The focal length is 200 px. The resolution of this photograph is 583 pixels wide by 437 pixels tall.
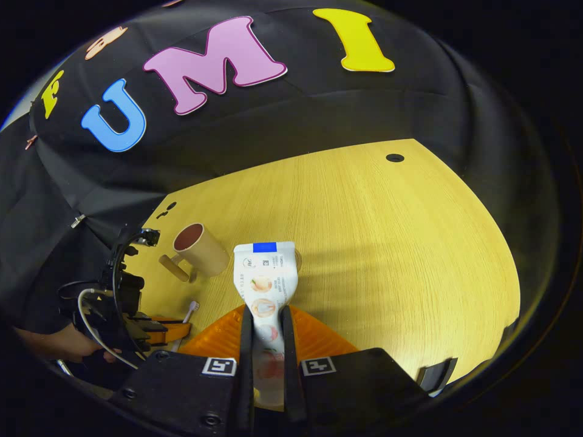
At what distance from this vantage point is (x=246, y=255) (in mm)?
142

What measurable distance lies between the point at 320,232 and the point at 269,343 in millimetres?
294

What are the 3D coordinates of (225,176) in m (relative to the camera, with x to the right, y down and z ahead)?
(-0.274, -0.201, 0.759)

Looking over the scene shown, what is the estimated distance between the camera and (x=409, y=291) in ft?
0.737

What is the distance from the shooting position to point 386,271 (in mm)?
265

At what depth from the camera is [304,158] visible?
67.5 cm

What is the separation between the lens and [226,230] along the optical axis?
18.91 inches

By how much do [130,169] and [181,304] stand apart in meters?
0.744

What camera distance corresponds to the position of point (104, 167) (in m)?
0.562

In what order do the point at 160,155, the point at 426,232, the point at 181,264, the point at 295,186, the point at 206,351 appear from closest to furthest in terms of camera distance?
the point at 206,351 < the point at 426,232 < the point at 181,264 < the point at 295,186 < the point at 160,155

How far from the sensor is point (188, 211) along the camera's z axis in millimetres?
638

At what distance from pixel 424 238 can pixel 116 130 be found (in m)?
1.012

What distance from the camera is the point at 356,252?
0.315m

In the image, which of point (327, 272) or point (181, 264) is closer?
point (327, 272)

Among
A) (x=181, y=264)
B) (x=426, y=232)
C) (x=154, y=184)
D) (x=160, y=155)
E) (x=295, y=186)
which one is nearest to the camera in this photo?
(x=426, y=232)

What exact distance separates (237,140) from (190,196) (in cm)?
34.1

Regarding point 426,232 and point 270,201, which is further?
point 270,201

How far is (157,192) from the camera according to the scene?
75.8 cm

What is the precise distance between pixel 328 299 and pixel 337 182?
1.126 ft

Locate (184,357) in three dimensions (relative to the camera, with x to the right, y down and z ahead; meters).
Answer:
(-0.044, 0.071, 0.055)

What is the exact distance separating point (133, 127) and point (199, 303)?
28.66 inches

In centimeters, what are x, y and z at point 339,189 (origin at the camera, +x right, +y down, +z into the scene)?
(12.1, -8.3, 47.1)

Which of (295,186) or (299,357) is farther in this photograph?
(295,186)
